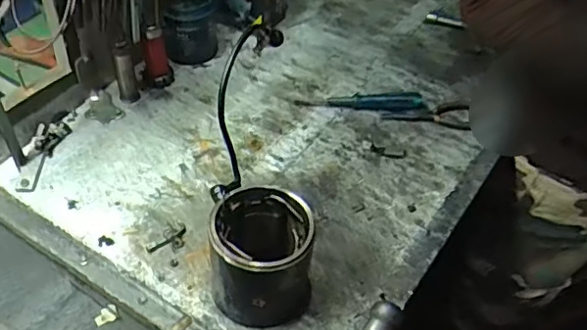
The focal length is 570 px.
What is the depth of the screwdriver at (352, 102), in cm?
89.0
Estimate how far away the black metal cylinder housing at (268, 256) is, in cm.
64.3
